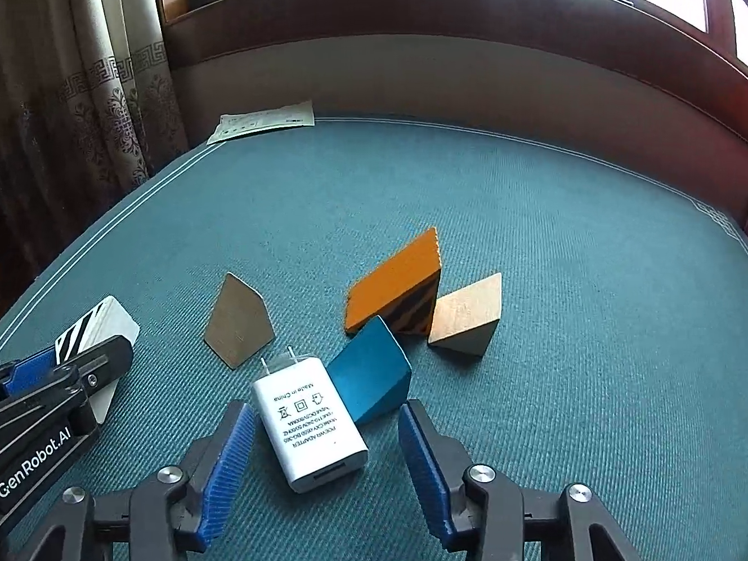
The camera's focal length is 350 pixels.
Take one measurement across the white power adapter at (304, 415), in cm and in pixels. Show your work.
Actual size ≈ 2.9 cm
Edge pixels: (267, 433), (341, 399)
Size in pixels = √((341 − 267)² + (433 − 399)²) = 81 px
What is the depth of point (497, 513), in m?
0.06
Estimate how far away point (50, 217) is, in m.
0.62
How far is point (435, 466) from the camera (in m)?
0.08
